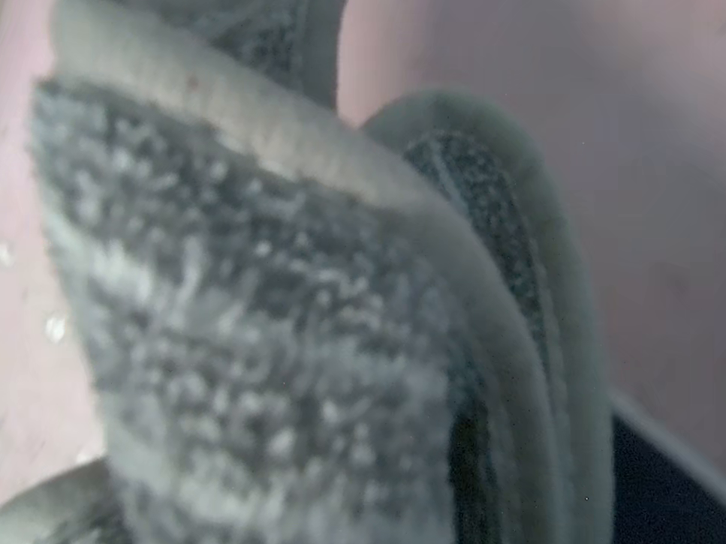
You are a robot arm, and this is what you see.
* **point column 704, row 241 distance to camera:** 0.086 meters
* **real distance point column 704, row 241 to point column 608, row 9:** 0.040 meters
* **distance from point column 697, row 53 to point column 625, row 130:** 0.015 meters
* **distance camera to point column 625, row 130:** 0.086 meters
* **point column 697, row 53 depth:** 0.080 meters
